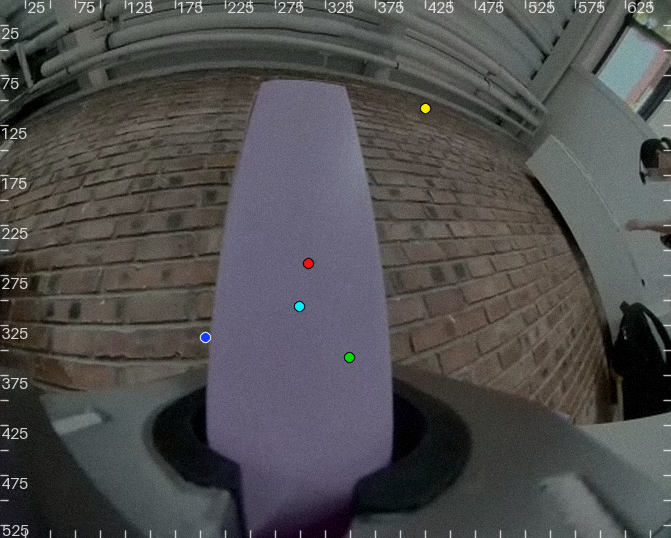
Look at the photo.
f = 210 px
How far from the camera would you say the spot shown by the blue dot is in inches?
Depth: 11.0in.

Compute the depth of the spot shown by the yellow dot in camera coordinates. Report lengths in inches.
Close to 41.9in.

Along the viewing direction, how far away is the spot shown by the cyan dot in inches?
It's 2.3in away.

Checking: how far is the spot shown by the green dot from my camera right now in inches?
2.3in.

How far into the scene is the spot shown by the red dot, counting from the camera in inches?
Approximately 2.5in.

